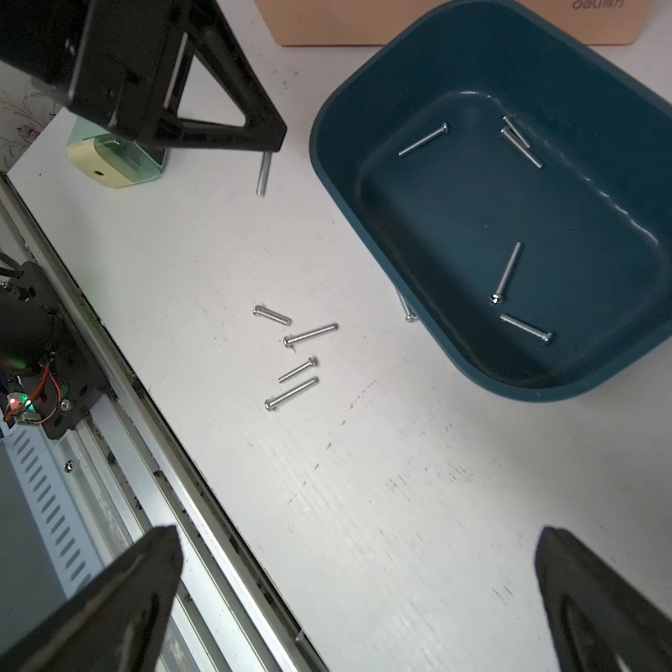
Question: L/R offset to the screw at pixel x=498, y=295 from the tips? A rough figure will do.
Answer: right by 10cm

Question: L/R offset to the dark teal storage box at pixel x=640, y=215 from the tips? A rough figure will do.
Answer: right by 19cm

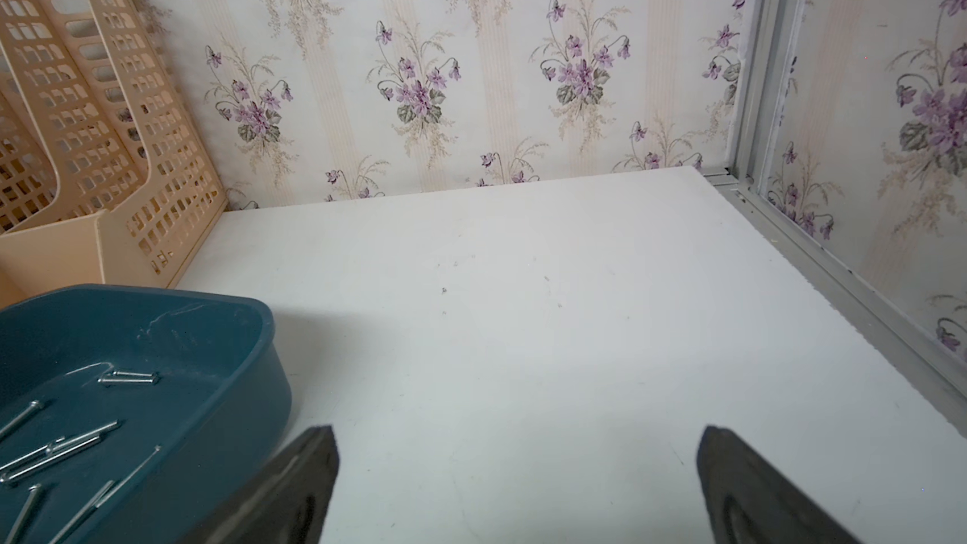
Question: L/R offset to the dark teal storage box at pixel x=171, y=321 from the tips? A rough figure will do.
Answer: left by 25cm

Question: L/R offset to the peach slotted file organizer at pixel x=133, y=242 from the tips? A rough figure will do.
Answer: left by 35cm

